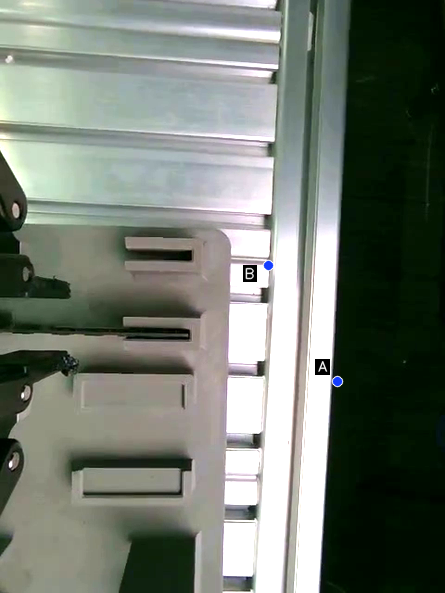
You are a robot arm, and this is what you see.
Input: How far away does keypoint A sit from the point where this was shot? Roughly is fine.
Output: 892 millimetres
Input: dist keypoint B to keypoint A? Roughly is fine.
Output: 778 millimetres
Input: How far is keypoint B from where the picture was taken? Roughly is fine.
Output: 196 millimetres
